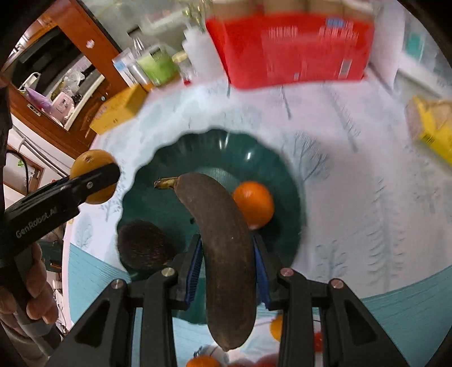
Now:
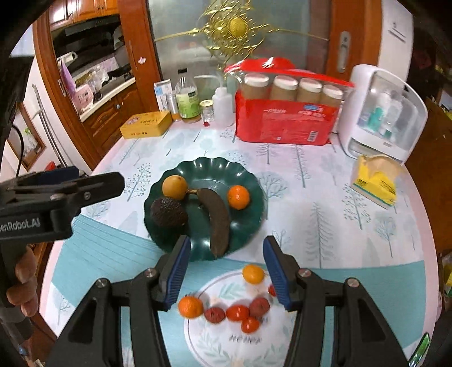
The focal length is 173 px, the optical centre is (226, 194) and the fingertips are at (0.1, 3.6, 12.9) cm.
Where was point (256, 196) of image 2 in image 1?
[283, 192]
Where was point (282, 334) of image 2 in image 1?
out of view
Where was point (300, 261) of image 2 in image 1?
[359, 289]
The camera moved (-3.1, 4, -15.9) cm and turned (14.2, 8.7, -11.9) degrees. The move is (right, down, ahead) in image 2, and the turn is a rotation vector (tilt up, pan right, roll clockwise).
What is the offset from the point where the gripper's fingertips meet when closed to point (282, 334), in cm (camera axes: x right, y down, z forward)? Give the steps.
Match in image 1: out of view, so can't triangulate
Estimated depth ≈ 19.5 cm
Right of the camera ≈ 8.8 cm
Down from the camera ≈ 22.3 cm
From the fingertips = (right, down, depth) − fingertips = (8.8, 22.3, 19.5) − (0.1, 3.6, 12.9) = (8.7, 18.7, 6.6) cm
If I closed now, would that point be between the fingertips? no
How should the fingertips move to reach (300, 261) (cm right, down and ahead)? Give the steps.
Match in image 1: (359, 289)
Lens distortion: too large to triangulate
Estimated depth ≈ 26.8 cm
Right of the camera ≈ 12.9 cm
Down from the camera ≈ 11.8 cm
From the fingertips = (right, down, depth) − fingertips = (12.9, 11.8, 26.8) − (0.1, 3.6, 12.9) = (12.8, 8.2, 13.9) cm
If I closed now, would that point be between the fingertips? no
